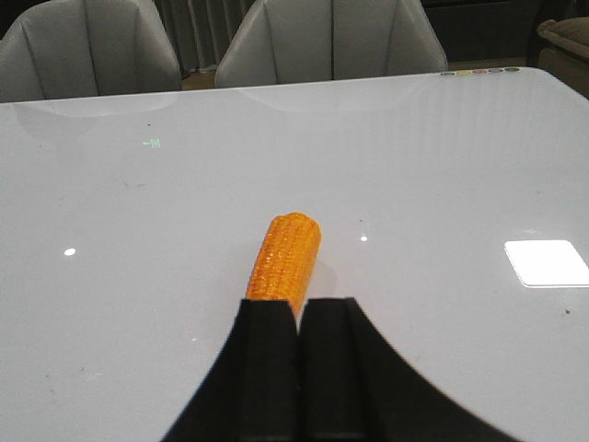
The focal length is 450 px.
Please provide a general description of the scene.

A bumpy orange object resembling an ear of corn lies on a white table, with the dark gripper in front of it. Grey chairs stand along the far side of the table. A bright white rectangular patch is visible on the right side of the tabletop.

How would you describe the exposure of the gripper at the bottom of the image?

The gripper is very dark and appears almost as a black silhouette.

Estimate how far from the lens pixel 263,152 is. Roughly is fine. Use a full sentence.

Seen from the camera, pixel 263,152 lies at a depth of 606 mm.

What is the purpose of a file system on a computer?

A file system organises how data is stored, named and retrieved on a storage device.

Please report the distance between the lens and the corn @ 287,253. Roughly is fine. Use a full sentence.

In this image, the depth of the corn @ 287,253 is roughly 340 mm.

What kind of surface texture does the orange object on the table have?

It has a bumpy texture made up of small, kernel-like bumps.

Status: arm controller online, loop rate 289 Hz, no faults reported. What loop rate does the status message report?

289 Hz

